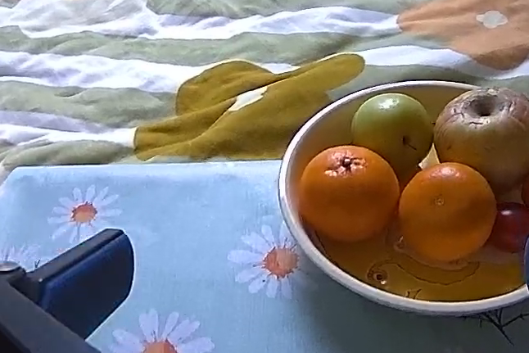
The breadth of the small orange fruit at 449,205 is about 0.057 metres.
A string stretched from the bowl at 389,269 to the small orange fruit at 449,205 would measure 0.056 metres.
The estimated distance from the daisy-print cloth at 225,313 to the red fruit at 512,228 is 0.178 metres.
